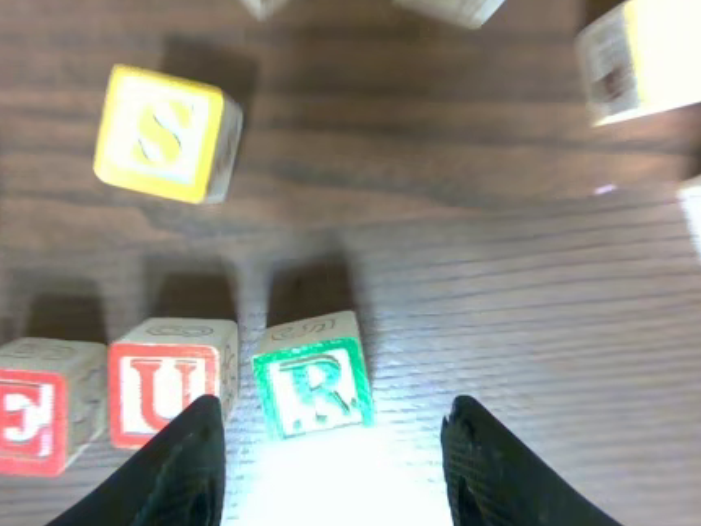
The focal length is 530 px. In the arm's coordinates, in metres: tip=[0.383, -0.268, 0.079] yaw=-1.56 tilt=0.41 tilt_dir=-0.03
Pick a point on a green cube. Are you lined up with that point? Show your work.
Green cube: pixel (309, 360)
Where the gripper would land: (322, 354)
Gap right in the image ≈ -0.004 m
Gap up in the image ≈ -0.001 m
Image right, in the arm's axes = (cos(yaw), sin(yaw)) = (cos(-1.56), sin(-1.56)) = (0.011, -1.000)
Image up, in the arm's axes = (-sin(yaw), cos(yaw)) = (1.000, 0.011)
Move = gap right × image right + gap up × image up = -0.004 × (0.011, -1.000) + (-0.001) × (1.000, 0.011) = (-0.001, 0.004) m
Target = tip + move = (0.383, -0.268) + (-0.001, 0.004) = (0.382, -0.264) m
Length of the move = √((-0.001)² + 0.004²) = 0.004 m
Lined up (within 0.02 m)? 0.004 < 0.02, so yes
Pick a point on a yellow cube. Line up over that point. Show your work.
Yellow cube: pixel (171, 119)
Where the gripper would land: (322, 354)
Gap right in the image ≈ -0.041 m
Gap up in the image ≈ 0.063 m
Image right, in the arm's axes = (cos(yaw), sin(yaw)) = (cos(-1.56), sin(-1.56)) = (0.011, -1.000)
Image up, in the arm's axes = (-sin(yaw), cos(yaw)) = (1.000, 0.011)
Move = gap right × image right + gap up × image up = -0.041 × (0.011, -1.000) + 0.063 × (1.000, 0.011) = (0.063, 0.042) m
Target = tip + move = (0.383, -0.268) + (0.063, 0.042) = (0.446, -0.226) m
Length of the move = √(0.063² + 0.042²) = 0.076 m
Lined up already (within 0.02 m)? 0.076 ≥ 0.02, so no
